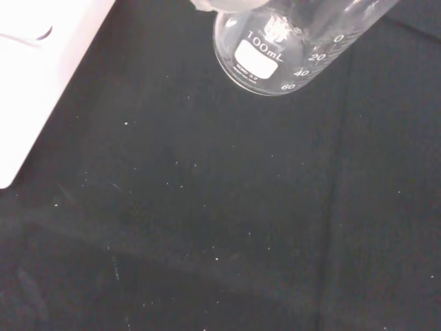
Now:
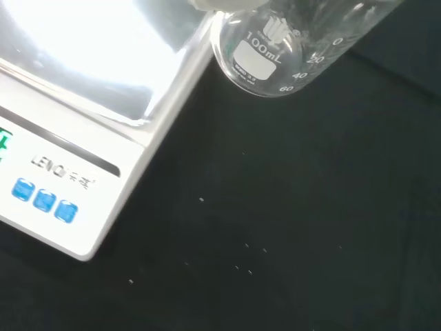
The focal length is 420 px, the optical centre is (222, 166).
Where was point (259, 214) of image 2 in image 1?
[186, 133]
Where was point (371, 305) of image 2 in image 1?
[304, 206]
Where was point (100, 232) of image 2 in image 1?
[12, 156]
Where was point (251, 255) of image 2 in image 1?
[181, 171]
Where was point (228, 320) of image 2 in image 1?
[161, 232]
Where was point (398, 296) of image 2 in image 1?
[331, 195]
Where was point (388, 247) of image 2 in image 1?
[318, 152]
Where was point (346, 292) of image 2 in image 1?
[278, 196]
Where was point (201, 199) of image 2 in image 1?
[124, 123]
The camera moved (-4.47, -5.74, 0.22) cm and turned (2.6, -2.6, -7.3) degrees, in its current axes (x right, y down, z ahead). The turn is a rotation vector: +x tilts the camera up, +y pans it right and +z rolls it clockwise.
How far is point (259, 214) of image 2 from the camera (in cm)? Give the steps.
Match in image 1: (186, 133)
Lens distortion: small
Without the rotation = (186, 133) rotated by (-2.6, 2.6, 7.3) degrees = (208, 149)
Shift in y = 149 - 214 = -65 px
Pixels from centre = 149 - 166 = -17 px
Depth = (focal length * move down - pixels from centre * move ahead) / shift = (420 * (-5.74) - (-17) * 0.22) / (-65) = (-2410.8 - (-3.74)) / (-65) = -2407.06 / (-65) = 37.0 cm
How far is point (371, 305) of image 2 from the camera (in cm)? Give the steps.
Match in image 1: (304, 206)
Lens distortion: small
Without the rotation = (304, 206) rotated by (-2.6, 2.6, 7.3) degrees = (317, 237)
Shift in y = 237 - 305 = -68 px
Pixels from centre = 237 - 166 = 71 px
Depth = (focal length * move down - pixels from centre * move ahead) / shift = (420 * (-5.74) - 71 * 0.22) / (-68) = (-2410.8 - 15.62) / (-68) = -2426.42 / (-68) = 35.7 cm
